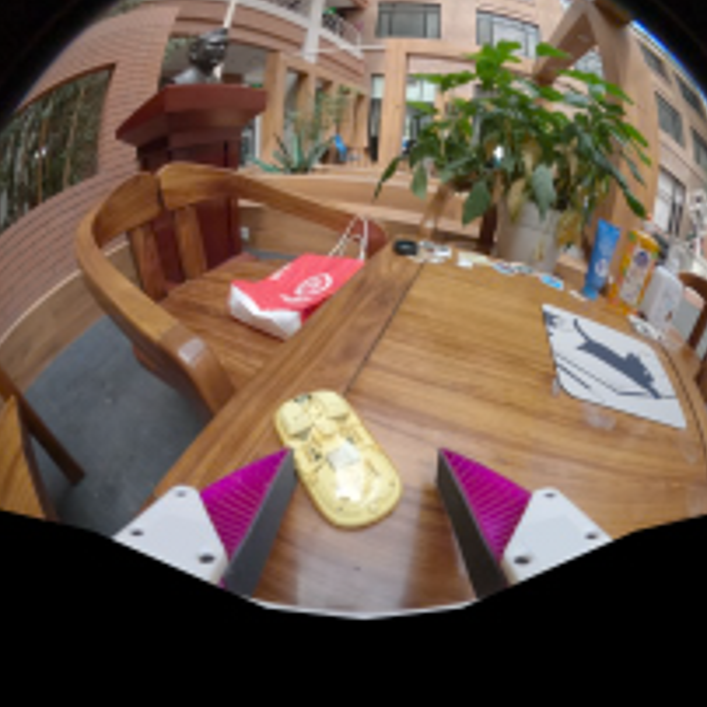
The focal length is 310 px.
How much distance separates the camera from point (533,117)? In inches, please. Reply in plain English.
Looks like 22.5in.
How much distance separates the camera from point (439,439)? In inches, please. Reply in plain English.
Looks like 8.8in.
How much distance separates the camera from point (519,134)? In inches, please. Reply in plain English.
Looks like 24.8in.
